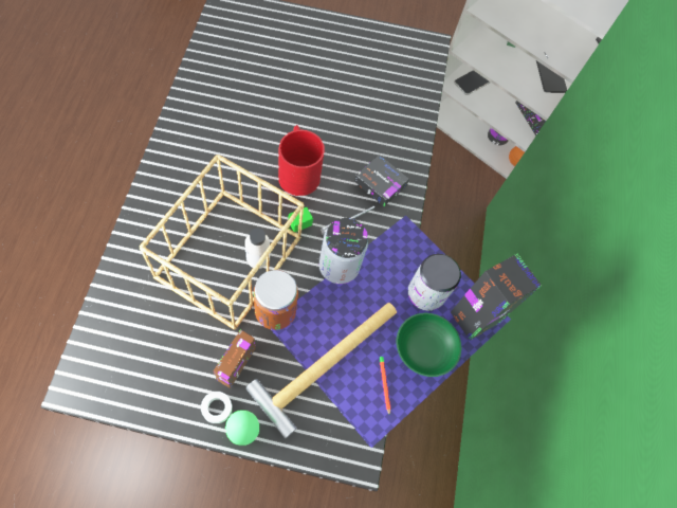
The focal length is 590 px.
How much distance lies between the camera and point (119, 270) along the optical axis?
1.117 m

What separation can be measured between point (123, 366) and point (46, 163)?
1.286m

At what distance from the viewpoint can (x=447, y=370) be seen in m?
1.067

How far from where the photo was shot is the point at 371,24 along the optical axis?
4.727ft

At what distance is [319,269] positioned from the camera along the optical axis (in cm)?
115.2

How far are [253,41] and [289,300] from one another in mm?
705

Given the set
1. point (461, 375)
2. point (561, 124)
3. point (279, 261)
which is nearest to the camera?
point (279, 261)

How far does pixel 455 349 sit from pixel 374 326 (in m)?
0.152

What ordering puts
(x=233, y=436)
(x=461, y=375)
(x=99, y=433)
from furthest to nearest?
(x=461, y=375) → (x=99, y=433) → (x=233, y=436)

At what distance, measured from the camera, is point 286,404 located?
1.030m

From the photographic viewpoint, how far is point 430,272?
1.059m

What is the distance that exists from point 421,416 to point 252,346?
921mm

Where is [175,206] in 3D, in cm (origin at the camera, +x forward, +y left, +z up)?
(102.9, 29.0, 8.3)

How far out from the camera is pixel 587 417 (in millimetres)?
1057

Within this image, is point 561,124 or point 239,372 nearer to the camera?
point 239,372

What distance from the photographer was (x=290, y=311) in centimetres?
102.9

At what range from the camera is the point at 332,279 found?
3.718 feet

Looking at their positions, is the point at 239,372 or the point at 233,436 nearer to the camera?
the point at 233,436

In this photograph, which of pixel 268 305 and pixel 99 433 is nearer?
pixel 268 305

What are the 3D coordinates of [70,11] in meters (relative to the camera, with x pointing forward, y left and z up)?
(2.318, 1.084, 0.982)

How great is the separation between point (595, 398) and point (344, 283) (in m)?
0.481

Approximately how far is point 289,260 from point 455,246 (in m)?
1.020

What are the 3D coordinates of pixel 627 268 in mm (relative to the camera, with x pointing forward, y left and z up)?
(1039, -492, -24)
